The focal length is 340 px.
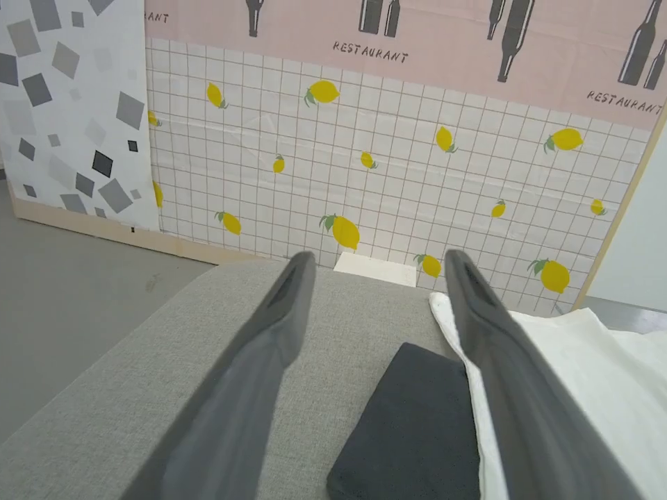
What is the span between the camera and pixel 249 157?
950 millimetres

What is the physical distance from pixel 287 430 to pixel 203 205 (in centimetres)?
91.0

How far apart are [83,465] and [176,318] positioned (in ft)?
0.510

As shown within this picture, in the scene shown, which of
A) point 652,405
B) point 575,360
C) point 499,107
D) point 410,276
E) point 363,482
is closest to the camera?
point 363,482

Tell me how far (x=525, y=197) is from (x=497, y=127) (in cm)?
19.3

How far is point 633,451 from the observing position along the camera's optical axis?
0.239 meters

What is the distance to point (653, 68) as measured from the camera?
0.654 m

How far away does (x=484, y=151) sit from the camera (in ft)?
2.632

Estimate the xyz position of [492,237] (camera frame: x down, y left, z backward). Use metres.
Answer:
(-0.033, -0.427, -0.885)

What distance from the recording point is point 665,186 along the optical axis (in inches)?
34.86

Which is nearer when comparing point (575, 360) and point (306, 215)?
point (575, 360)

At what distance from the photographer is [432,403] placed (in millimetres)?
270

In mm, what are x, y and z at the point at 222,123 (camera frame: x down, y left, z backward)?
(-338, 294, -925)

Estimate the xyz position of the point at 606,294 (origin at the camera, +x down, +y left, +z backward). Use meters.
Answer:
(0.152, -0.912, -1.057)

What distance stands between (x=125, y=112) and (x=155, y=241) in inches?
15.49

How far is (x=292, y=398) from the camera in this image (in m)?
0.274

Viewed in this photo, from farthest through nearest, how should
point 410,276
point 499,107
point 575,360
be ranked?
point 410,276, point 499,107, point 575,360

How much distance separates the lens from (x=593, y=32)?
65.7 centimetres

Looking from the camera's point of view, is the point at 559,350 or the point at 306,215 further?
the point at 306,215

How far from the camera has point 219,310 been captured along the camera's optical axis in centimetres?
37.6

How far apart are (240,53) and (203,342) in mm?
768

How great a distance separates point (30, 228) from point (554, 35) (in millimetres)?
1653

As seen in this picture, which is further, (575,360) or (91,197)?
(91,197)
